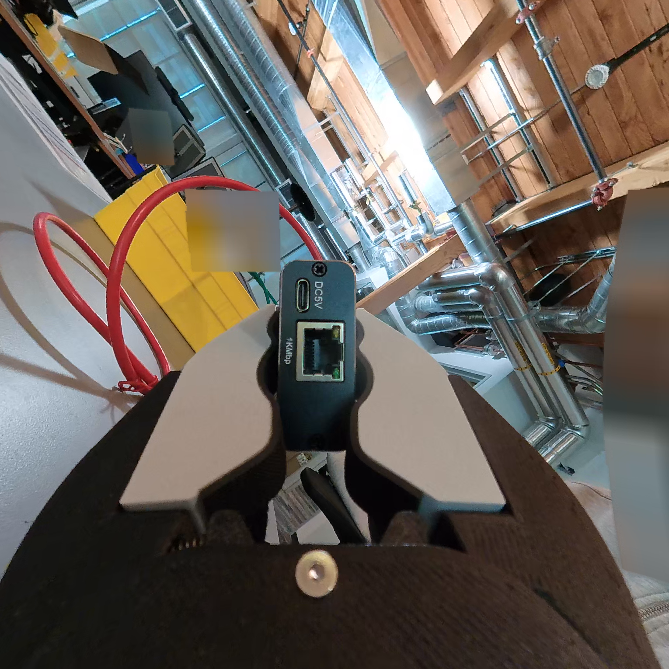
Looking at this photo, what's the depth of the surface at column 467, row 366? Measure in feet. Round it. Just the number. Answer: 13
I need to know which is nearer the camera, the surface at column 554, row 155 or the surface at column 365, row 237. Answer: surface at column 554, row 155
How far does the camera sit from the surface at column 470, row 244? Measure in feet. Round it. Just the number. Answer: 10
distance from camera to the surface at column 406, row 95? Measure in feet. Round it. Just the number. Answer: 9
